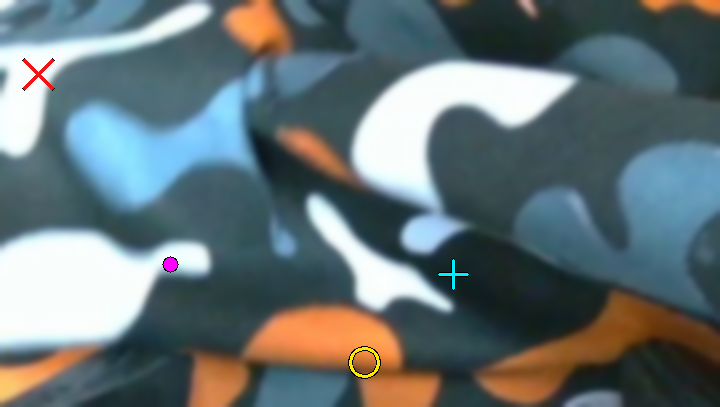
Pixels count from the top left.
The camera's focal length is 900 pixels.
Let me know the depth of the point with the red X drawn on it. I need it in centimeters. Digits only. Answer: 12.9
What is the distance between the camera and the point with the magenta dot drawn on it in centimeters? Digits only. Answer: 12.3
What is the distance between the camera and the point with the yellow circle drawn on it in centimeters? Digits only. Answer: 12.3
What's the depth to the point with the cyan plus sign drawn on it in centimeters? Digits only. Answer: 12.2
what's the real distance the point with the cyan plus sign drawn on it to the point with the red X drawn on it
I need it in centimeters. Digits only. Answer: 6.4
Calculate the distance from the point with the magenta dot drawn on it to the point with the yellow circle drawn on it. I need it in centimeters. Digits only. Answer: 2.9
